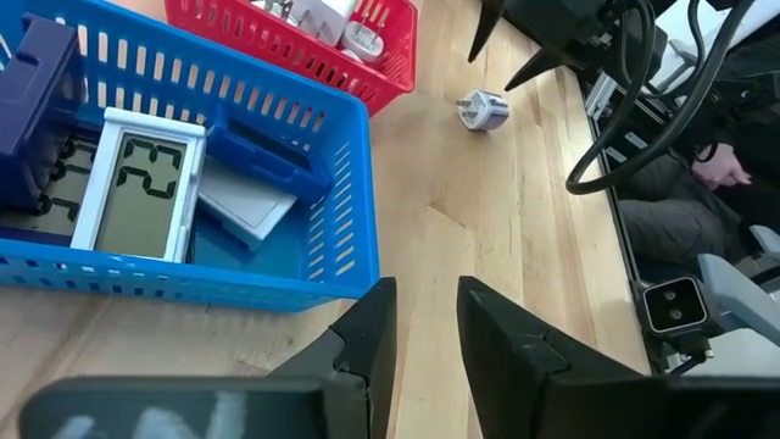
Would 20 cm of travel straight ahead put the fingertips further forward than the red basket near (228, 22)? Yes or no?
yes
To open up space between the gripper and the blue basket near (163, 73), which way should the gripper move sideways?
right
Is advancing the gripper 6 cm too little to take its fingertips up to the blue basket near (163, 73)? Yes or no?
yes
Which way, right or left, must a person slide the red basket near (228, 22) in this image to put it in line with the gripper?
right
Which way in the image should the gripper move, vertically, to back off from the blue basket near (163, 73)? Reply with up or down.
down
